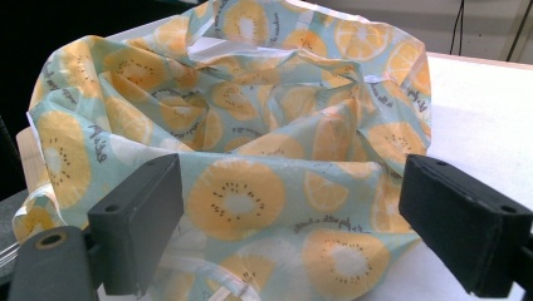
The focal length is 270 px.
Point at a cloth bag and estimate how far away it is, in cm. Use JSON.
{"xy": [328, 110], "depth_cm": 20.4}
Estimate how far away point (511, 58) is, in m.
1.17
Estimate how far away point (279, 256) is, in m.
0.16
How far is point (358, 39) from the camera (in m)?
0.23
